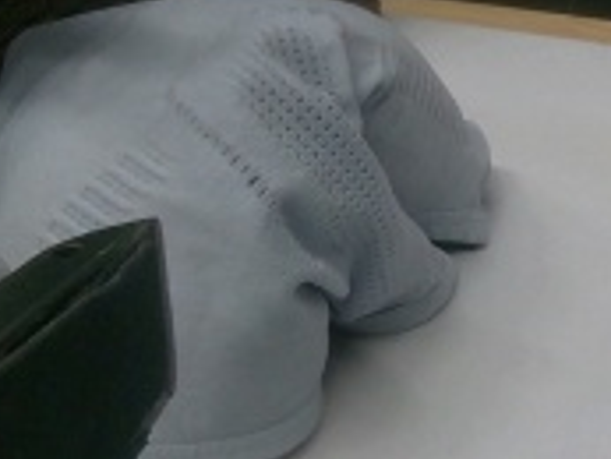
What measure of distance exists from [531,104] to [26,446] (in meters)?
0.394

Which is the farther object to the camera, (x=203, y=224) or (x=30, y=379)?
(x=203, y=224)

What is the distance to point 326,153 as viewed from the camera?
0.215 metres

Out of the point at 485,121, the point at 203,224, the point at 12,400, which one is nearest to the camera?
the point at 12,400

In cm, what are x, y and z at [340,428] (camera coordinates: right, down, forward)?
(1.3, 6.4, 25.2)

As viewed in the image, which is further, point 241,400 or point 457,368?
point 457,368

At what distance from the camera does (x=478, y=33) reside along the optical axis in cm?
52.8

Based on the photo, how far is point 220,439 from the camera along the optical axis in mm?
225

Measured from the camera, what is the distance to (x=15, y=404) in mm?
69

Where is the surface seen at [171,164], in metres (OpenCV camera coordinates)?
(-0.033, -0.017, 0.209)

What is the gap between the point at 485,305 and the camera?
28.6cm

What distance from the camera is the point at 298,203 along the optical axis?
0.209 m

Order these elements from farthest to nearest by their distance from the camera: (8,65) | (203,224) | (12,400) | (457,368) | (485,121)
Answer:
(485,121) → (8,65) → (457,368) → (203,224) → (12,400)

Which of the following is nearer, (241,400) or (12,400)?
(12,400)

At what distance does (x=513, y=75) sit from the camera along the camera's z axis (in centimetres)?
45.8

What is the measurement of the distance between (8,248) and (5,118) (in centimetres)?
5.9

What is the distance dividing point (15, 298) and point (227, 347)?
5.27 inches

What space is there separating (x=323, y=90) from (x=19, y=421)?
167 mm

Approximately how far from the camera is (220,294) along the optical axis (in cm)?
20.7

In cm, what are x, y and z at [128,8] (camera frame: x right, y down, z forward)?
(-5.9, -7.6, 28.0)

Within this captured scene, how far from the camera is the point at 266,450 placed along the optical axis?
0.231 metres

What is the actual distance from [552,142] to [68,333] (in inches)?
13.47

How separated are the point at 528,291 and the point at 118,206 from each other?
6.10 inches
